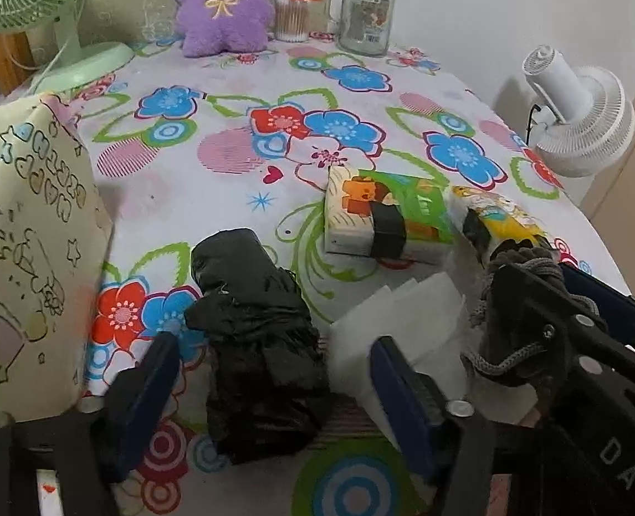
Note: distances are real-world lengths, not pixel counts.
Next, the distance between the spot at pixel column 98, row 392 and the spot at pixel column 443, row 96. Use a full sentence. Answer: The Euclidean distance from the spot at pixel column 98, row 392 to the spot at pixel column 443, row 96 measures 443 millimeters.
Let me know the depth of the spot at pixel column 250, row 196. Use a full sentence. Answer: The spot at pixel column 250, row 196 has a depth from the camera of 215 millimeters.
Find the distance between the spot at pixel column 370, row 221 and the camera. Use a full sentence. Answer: The depth of the spot at pixel column 370, row 221 is 178 millimeters.
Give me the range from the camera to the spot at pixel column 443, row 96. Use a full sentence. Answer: The estimated depth of the spot at pixel column 443, row 96 from the camera is 371 millimeters.
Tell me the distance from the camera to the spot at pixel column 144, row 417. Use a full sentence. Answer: Measured from the camera, the spot at pixel column 144, row 417 is 72 millimeters away.
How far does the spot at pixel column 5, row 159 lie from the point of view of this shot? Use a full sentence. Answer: From where the picture was taken, the spot at pixel column 5, row 159 is about 76 millimeters away.
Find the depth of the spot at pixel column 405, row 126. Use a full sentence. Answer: The camera depth at the spot at pixel column 405, row 126 is 300 millimeters.
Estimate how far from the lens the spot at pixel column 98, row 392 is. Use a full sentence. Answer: The spot at pixel column 98, row 392 lies at roughly 124 millimeters from the camera.
